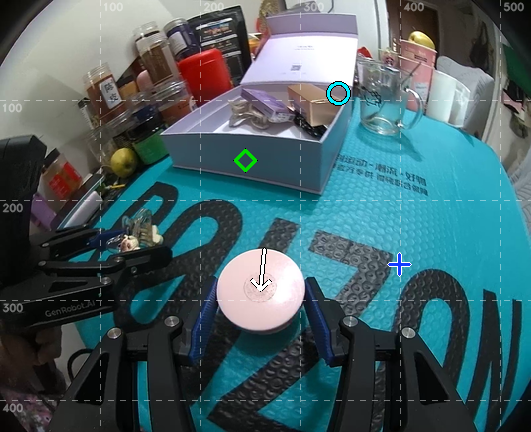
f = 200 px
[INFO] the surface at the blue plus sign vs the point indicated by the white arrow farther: surface at the blue plus sign
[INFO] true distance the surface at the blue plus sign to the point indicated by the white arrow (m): 0.116
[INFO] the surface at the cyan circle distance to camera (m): 0.277
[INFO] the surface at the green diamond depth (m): 0.208
